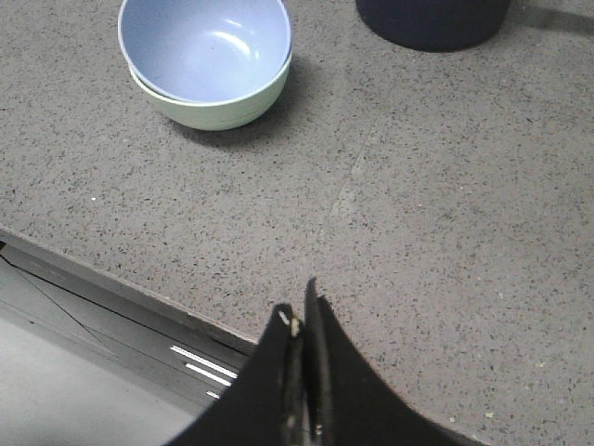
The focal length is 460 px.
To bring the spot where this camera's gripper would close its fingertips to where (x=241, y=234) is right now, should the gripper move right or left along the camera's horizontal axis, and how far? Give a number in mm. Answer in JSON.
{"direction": "left", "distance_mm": 42}

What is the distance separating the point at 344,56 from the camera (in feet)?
1.479

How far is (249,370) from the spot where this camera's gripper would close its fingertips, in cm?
3.6

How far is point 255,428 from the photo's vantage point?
0.065 m

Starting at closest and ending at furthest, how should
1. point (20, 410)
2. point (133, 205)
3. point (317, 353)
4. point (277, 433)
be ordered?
point (277, 433) → point (317, 353) → point (133, 205) → point (20, 410)

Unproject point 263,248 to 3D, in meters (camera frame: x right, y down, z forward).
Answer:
(-0.023, 0.027, 0.336)

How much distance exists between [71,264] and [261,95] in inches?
7.46

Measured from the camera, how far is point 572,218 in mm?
344

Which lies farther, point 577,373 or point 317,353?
point 577,373

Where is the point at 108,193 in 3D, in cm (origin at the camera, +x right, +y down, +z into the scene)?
(-14.9, -1.5, 36.7)

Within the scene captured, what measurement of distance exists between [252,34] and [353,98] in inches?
4.23

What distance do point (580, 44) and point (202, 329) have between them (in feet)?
1.460

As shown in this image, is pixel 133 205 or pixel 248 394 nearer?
pixel 248 394

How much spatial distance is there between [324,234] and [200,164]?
0.122 metres

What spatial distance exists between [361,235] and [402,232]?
3.1 centimetres

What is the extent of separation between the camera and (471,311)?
1.006 ft

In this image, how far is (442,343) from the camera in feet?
0.971

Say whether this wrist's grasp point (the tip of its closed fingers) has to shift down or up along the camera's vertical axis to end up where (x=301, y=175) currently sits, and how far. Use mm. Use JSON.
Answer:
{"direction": "up", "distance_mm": 62}

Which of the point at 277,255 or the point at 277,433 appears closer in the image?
the point at 277,433

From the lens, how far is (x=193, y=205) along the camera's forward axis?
35.9cm

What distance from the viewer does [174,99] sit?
0.346m

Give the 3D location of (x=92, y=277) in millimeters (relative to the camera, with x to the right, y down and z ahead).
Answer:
(-151, 49, 345)

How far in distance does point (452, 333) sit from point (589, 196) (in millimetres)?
163

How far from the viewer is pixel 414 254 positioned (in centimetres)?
33.1

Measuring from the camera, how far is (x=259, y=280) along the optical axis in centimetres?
32.3

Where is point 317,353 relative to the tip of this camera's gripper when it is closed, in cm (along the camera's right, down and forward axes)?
(0.2, -0.5, -2.9)

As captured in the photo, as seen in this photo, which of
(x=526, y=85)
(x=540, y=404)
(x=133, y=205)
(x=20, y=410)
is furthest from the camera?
(x=20, y=410)
